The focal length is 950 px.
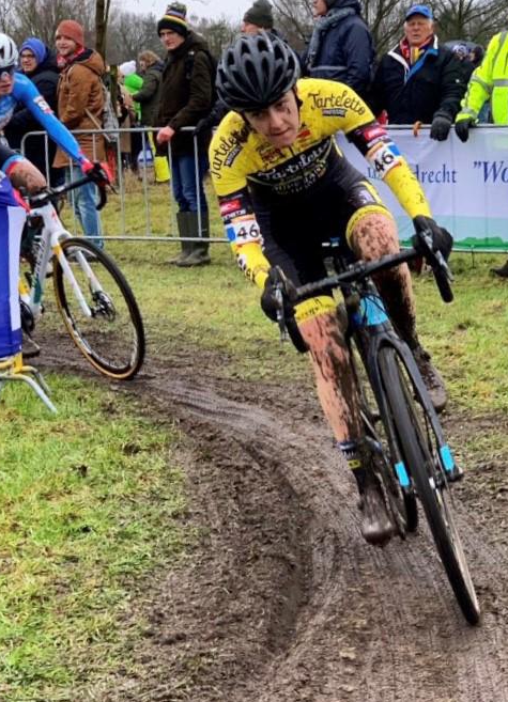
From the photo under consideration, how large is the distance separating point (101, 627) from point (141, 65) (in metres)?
17.4

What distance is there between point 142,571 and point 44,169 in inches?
393

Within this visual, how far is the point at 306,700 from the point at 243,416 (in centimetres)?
316

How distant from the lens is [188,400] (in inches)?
257

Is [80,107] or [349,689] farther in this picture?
[80,107]

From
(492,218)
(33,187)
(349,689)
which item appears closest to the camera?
(349,689)

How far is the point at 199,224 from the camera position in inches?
459

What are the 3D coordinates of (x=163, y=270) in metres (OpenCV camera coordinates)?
(-1.10, -0.97, 11.58)

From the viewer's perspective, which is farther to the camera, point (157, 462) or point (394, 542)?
point (157, 462)

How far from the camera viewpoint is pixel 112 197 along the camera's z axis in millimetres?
16562

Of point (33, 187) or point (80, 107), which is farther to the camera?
point (80, 107)

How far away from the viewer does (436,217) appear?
33.4ft

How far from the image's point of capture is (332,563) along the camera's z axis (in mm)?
4161

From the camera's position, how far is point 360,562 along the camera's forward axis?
13.6 feet

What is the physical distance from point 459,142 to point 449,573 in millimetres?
7253

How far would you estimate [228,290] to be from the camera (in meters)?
10.1

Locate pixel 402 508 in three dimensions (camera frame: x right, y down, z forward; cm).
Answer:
(65, 69, 417)

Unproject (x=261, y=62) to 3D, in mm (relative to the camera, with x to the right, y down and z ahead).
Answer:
(30, -1172, 3886)

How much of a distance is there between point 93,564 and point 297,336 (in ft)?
4.42

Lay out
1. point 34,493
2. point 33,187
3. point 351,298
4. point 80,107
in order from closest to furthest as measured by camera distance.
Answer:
1. point 351,298
2. point 34,493
3. point 33,187
4. point 80,107

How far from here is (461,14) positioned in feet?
118

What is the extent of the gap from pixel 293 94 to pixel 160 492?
6.90ft

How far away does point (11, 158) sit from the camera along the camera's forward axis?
7.40 meters
